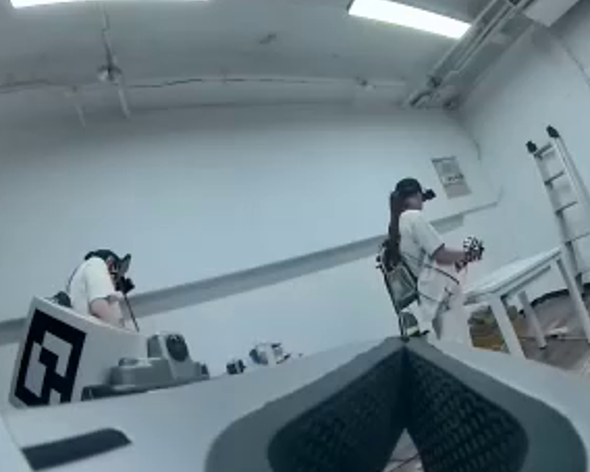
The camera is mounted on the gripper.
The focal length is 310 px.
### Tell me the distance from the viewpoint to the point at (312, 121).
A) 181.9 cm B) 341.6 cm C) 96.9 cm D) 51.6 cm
B)

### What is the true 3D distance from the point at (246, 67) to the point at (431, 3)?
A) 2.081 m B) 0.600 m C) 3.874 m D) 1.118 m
A)

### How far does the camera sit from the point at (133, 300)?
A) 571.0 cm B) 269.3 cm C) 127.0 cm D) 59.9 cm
B)

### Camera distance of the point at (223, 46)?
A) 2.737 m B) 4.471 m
A)

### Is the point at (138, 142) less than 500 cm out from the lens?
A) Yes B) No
A)

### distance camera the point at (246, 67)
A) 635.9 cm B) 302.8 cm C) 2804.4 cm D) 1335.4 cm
B)

